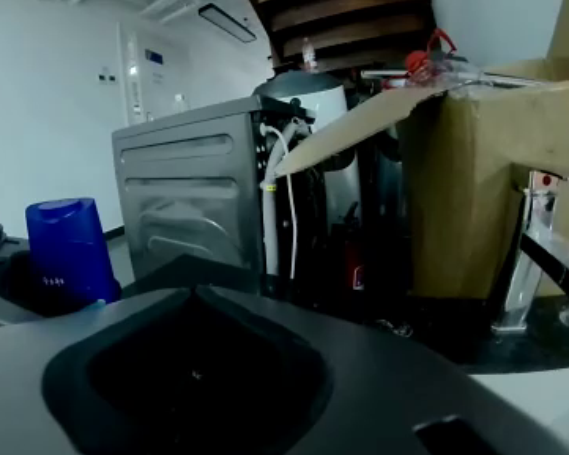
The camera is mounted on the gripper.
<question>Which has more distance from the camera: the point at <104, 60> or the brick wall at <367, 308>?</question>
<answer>I'd need a view that shows the brick wall, and this one doesn't.</answer>
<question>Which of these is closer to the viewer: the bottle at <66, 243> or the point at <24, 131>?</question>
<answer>the bottle at <66, 243></answer>
